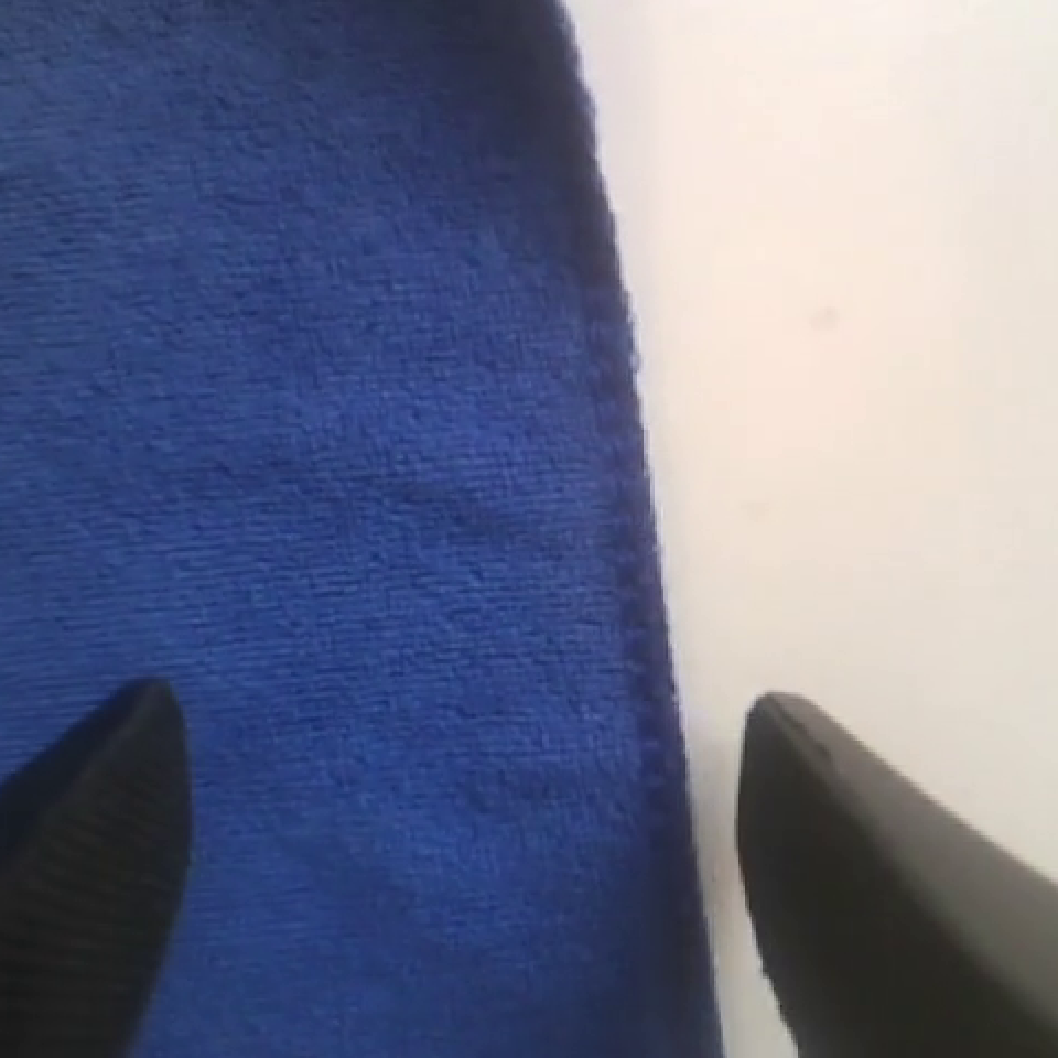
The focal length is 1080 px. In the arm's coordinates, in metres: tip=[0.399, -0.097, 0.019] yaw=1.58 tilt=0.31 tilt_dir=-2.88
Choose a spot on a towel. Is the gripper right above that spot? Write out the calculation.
Towel: at (199, 331)
Going straight down, the gripper lands at: (463, 741)
Error right in the image ≈ -0.034 m
Error up in the image ≈ 0.048 m
Image right, in the arm's axes = (cos(yaw), sin(yaw)) = (cos(1.58), sin(1.58)) = (-0.009, 1.000)
Image up, in the arm's axes = (-sin(yaw), cos(yaw)) = (-1.000, -0.009)
Move = error right × image right + error up × image up = -0.034 × (-0.009, 1.000) + 0.048 × (-1.000, -0.009) = (-0.048, -0.034) m
New position = tip + move = (0.399, -0.097) + (-0.048, -0.034) = (0.351, -0.131) m
Length of the move = √((-0.048)² + (-0.034)²) = 0.059 m
Lined up (within 0.02 m)? 0.059 ≥ 0.02, so no
